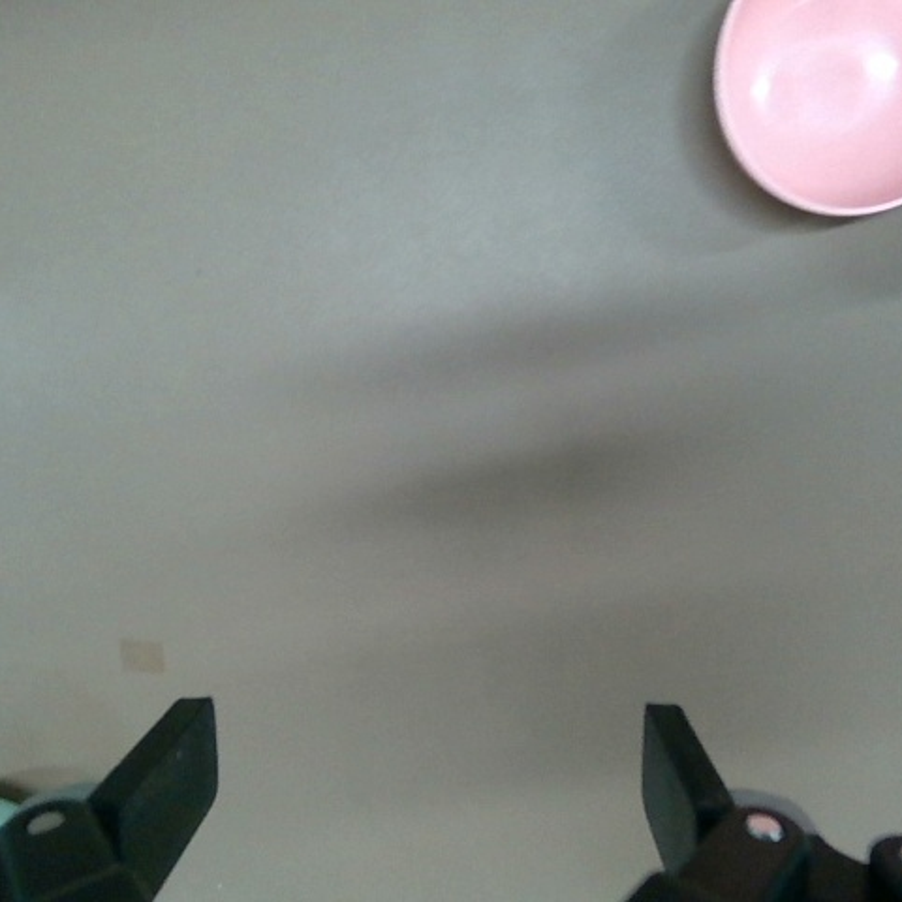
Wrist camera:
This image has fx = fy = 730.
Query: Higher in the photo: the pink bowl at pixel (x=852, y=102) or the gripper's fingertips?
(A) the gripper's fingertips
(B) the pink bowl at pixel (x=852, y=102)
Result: B
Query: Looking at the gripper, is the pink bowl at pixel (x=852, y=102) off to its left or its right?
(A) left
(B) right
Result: B
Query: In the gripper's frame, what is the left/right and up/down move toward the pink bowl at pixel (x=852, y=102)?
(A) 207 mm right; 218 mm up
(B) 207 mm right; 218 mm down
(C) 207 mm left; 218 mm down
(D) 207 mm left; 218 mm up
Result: A
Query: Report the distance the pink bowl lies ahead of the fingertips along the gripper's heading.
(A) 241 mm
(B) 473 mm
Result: A
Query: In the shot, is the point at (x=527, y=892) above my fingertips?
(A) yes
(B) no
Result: B
